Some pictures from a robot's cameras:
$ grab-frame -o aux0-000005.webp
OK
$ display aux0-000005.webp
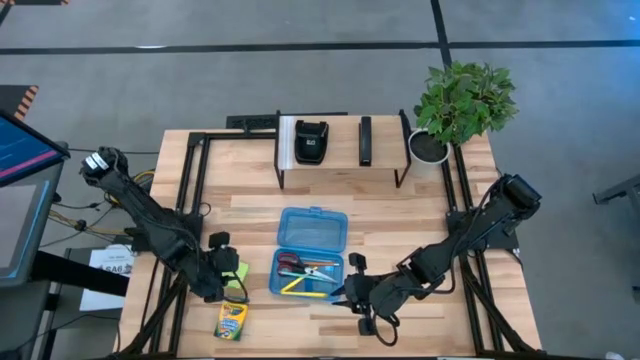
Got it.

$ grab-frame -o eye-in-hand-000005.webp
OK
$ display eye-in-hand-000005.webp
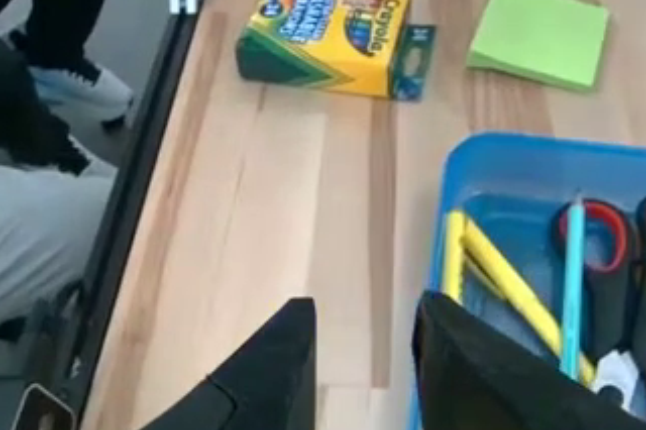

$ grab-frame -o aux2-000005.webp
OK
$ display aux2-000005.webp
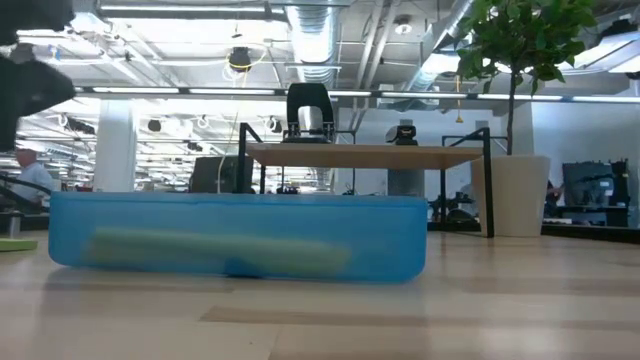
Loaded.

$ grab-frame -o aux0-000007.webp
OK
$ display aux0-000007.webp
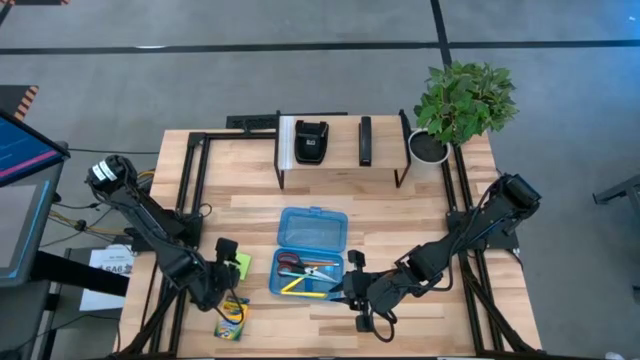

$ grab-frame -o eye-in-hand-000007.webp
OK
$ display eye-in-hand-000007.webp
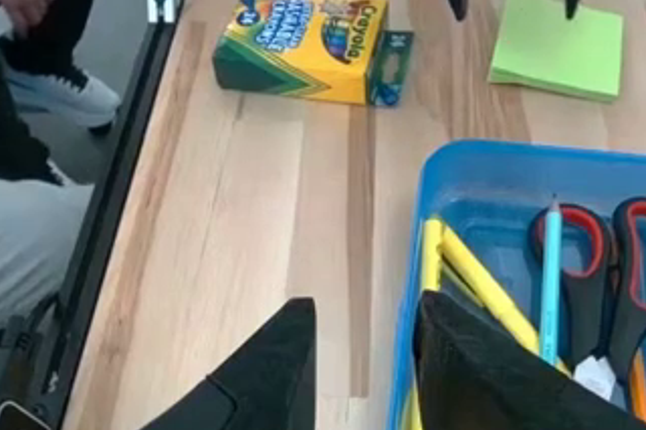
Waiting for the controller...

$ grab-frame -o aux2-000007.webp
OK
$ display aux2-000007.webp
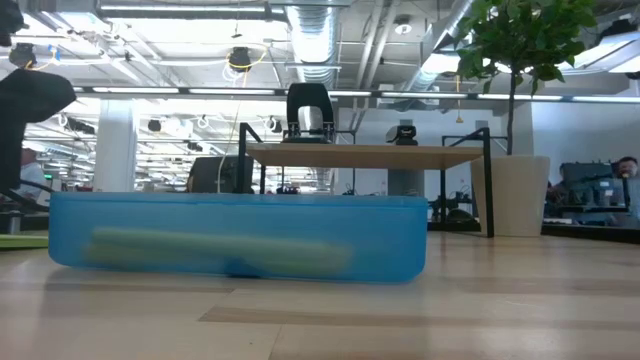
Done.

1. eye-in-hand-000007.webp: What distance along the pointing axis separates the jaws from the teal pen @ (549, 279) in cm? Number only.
18.2
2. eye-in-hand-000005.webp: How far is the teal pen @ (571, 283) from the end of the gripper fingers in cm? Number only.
22.8
